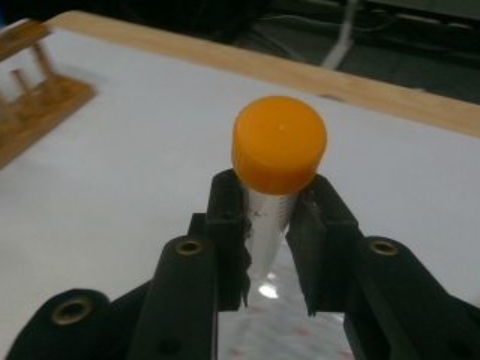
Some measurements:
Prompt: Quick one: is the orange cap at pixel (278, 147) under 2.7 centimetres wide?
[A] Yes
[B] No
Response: [A]

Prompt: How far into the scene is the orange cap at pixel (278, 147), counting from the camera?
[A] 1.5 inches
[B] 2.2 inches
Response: [B]

